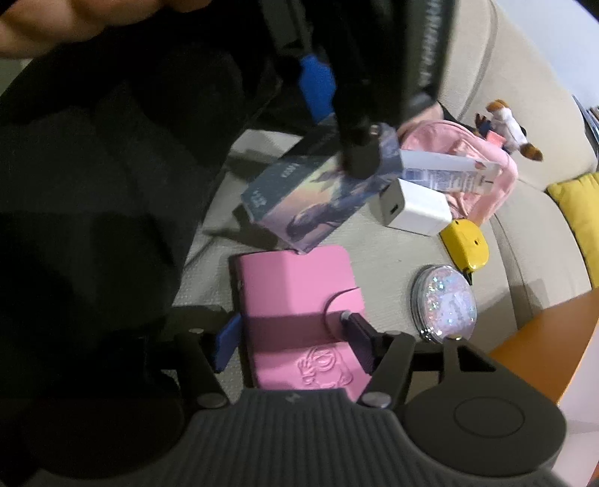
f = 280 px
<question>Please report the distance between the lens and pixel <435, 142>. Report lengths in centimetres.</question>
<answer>22.4 centimeters</answer>
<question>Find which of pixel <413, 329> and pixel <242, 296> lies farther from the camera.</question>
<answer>pixel <413, 329></answer>
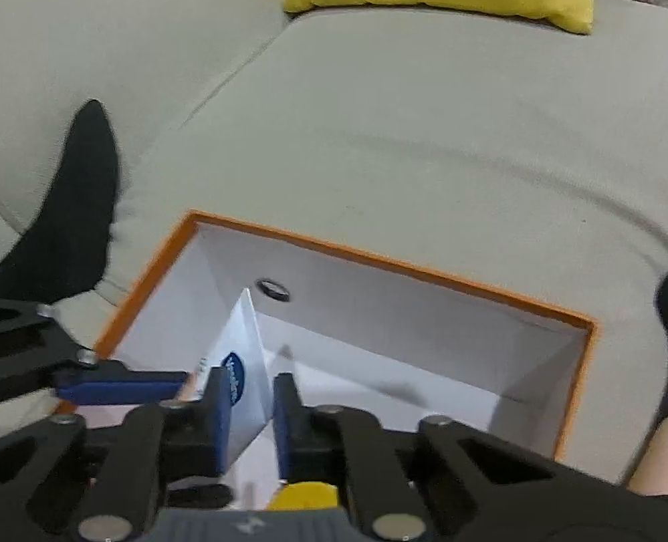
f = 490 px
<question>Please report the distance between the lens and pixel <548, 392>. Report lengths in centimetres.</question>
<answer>24.8 centimeters</answer>
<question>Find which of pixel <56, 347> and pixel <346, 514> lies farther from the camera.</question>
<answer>pixel <56, 347></answer>
